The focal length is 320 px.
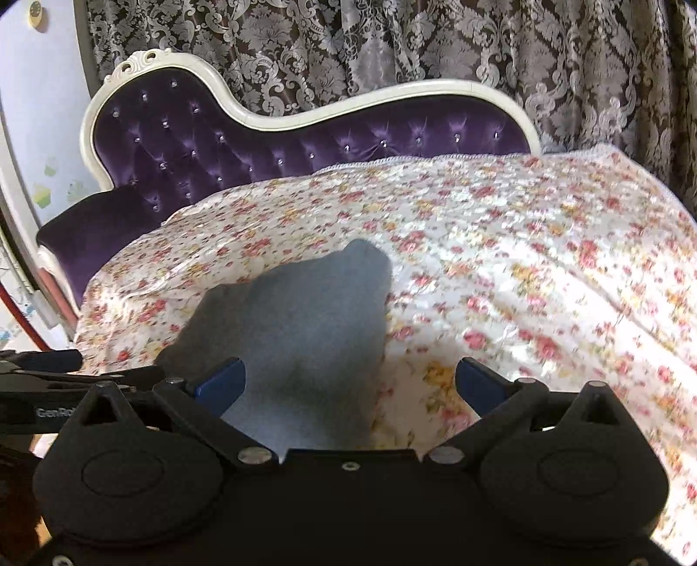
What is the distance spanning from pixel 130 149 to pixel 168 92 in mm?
199

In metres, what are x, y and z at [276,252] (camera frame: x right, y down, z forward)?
(-0.118, -0.052, 0.489)

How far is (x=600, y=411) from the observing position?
6.6 centimetres

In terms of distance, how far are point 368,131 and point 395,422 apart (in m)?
0.682

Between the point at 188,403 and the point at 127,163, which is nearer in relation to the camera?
the point at 188,403

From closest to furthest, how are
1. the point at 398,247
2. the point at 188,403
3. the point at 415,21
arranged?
the point at 188,403 → the point at 398,247 → the point at 415,21

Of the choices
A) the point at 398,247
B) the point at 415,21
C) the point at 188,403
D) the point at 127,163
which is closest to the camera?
the point at 188,403

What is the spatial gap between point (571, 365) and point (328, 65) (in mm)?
794

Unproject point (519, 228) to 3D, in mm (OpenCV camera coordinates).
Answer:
(233, -81, 408)

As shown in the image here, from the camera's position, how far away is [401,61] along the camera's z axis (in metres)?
0.607

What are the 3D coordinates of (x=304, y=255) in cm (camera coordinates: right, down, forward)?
(-7.1, -4.3, 46.0)

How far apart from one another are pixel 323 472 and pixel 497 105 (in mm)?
815

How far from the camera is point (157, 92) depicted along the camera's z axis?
0.679 metres

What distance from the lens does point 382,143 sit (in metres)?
0.725

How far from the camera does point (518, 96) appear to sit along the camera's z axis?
24.30 inches

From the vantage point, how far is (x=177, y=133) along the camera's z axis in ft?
2.442

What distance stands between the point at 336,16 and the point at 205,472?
859 mm

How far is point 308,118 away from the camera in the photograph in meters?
0.755

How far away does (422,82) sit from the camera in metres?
0.646

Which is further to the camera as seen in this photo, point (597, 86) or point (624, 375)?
point (597, 86)

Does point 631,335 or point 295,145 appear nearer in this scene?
point 631,335

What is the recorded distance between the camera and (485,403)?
99mm

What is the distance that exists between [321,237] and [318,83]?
509 mm
